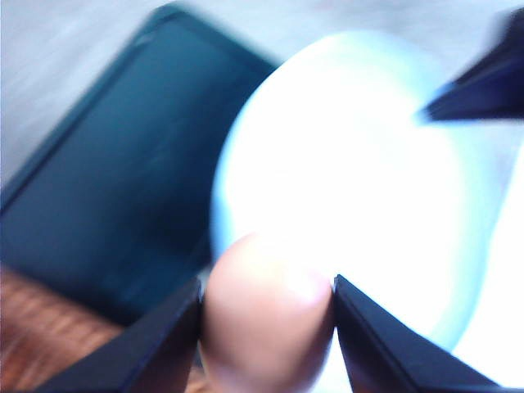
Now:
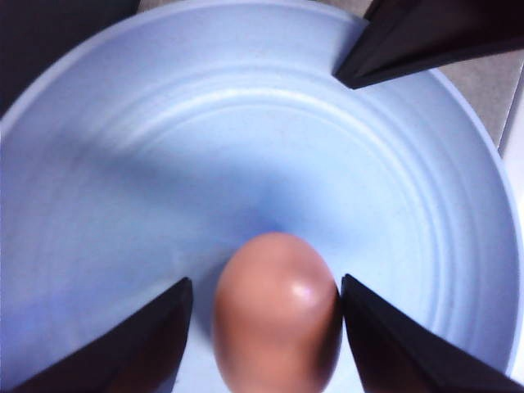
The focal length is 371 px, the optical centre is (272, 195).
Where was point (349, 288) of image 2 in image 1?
on the gripper
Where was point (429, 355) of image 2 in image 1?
on the gripper
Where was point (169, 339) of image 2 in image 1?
on the gripper
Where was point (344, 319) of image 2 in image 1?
on the gripper
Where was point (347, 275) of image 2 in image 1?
on the gripper
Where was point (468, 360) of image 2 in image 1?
on the gripper
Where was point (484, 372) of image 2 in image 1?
on the gripper
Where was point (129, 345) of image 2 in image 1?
on the gripper
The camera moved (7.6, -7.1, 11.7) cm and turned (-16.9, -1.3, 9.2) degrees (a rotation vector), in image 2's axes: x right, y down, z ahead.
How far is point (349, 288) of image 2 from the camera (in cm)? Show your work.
In image 1: it moves with the camera, so can't triangulate
Estimated depth: about 11.5 cm
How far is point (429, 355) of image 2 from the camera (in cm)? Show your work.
In image 1: it moves with the camera, so can't triangulate
Estimated depth: about 7.7 cm
